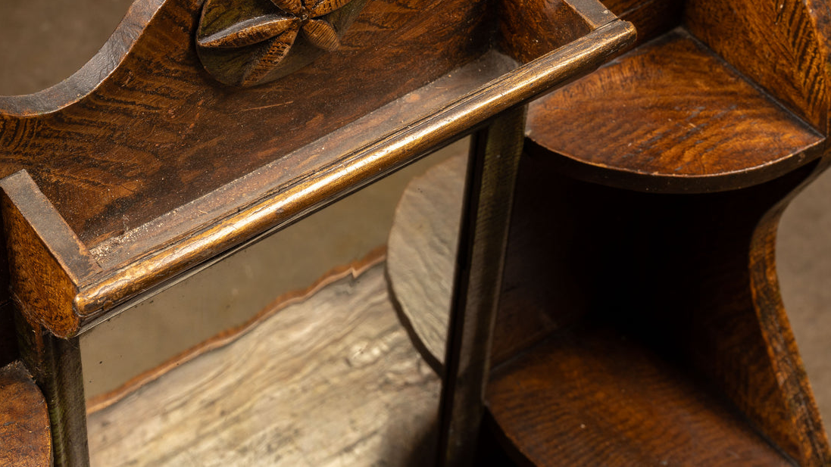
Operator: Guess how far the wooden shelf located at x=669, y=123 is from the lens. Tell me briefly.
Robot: From the viewpoint of this photo, the wooden shelf located at x=669, y=123 is 953 millimeters away.
